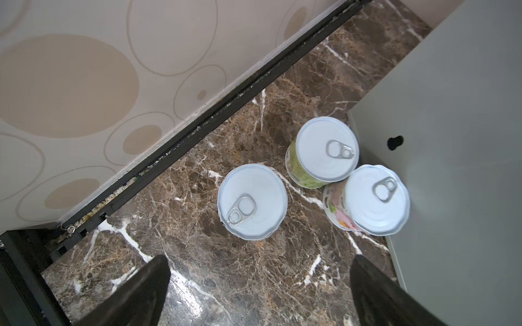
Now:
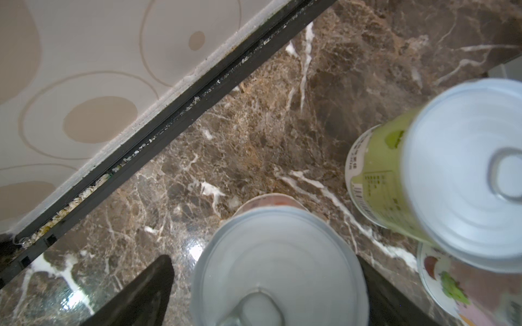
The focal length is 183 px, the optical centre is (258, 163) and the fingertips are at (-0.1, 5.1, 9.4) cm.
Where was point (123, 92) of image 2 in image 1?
[158, 123]
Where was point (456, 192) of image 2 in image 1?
[316, 156]
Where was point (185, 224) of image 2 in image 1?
[199, 194]
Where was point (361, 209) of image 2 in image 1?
[293, 178]
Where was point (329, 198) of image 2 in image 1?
[278, 175]
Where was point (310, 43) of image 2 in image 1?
[264, 98]
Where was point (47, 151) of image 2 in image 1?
[108, 158]
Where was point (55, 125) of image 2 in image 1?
[120, 142]
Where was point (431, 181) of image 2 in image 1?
[307, 153]
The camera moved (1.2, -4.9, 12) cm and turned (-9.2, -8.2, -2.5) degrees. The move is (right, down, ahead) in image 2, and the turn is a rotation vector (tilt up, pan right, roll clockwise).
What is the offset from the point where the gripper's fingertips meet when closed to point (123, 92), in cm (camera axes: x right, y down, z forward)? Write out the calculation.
Match in image 1: (158, 123)
Lens distortion: small
Without the rotation = (158, 123) rotated by (9.2, 8.2, 2.5) degrees = (188, 91)
Shift in x = 188 - 123 = 65 px
Pixels from centre = 188 - 258 = -70 px
Depth = (focal length · move right - pixels from centre · move ahead) / shift = (183 · 1.2 - (-70) · 12) / 65 = (219.6 - (-840)) / 65 = 1059.6 / 65 = 16.3 cm
Right of the camera ≈ -12.0 cm
Down from the camera ≈ -5.9 cm
From the fingertips = (right, down, depth) - fingertips = (-12.0, -5.9, 16.3) - (-0.1, 5.1, 9.4) = (-11.9, -11.0, 6.9) cm
If I closed now, would that point be between the fingertips? no
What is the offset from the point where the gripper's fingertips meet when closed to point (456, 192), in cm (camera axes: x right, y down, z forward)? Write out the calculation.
Match in image 1: (316, 156)
Lens distortion: small
Without the rotation = (316, 156) rotated by (9.2, 8.2, 2.5) degrees = (349, 128)
Shift in x = 349 - 456 = -107 px
Pixels from centre = 349 - 258 = 91 px
Depth = (focal length · move right - pixels from centre · move ahead) / shift = (183 · 1.2 - 91 · 12) / (-107) = (219.6 - 1092) / (-107) = -872.4 / (-107) = 8.2 cm
Right of the camera = (x - centre x) · depth / focal length = (456 - 258) · 8.2 / 183 = 8.9 cm
Down from the camera = (y - centre y) · depth / focal length = (192 - 163) · 8.2 / 183 = 1.3 cm
From the fingertips = (right, down, depth) - fingertips = (8.9, 1.3, 8.2) - (-0.1, 5.1, 9.4) = (9.0, -3.8, -1.2) cm
If I closed now, would that point be between the fingertips? no
